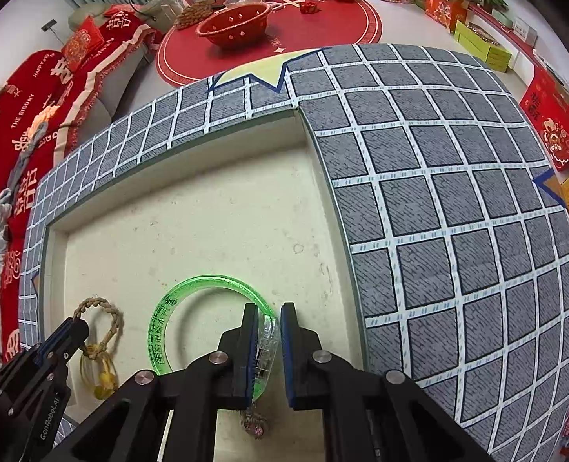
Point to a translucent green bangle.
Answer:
(180,293)

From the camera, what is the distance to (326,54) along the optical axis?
192 millimetres

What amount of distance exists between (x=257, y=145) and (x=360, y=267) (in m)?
0.101

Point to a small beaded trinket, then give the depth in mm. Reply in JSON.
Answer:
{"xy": [254, 426], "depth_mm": 102}

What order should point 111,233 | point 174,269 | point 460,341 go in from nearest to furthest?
point 460,341, point 174,269, point 111,233

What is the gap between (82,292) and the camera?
0.549 feet

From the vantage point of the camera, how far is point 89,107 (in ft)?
2.522

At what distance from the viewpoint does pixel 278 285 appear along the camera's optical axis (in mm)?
135

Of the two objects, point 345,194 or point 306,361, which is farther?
point 345,194

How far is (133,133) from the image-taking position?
0.739 feet

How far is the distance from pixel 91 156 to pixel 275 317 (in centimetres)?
32.0

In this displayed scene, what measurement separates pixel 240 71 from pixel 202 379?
264 mm

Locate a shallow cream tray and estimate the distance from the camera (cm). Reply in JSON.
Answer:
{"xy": [180, 171], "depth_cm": 16.3}

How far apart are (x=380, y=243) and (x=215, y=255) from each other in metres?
0.101

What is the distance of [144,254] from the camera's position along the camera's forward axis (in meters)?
0.160

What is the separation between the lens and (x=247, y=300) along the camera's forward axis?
0.135 m

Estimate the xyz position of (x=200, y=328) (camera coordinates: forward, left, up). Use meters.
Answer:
(0.135, 0.052, -0.061)

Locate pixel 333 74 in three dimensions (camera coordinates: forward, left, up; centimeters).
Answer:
(18.2, -4.7, 14.3)

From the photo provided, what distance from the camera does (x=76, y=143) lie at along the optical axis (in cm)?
71.5

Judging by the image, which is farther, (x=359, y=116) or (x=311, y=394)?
(x=359, y=116)
